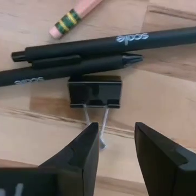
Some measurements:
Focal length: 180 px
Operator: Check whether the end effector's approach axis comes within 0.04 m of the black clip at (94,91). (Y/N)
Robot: Y
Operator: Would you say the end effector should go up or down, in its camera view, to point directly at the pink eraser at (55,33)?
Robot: up
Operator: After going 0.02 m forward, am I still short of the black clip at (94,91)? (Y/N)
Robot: N
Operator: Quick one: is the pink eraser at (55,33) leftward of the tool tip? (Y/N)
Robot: Y
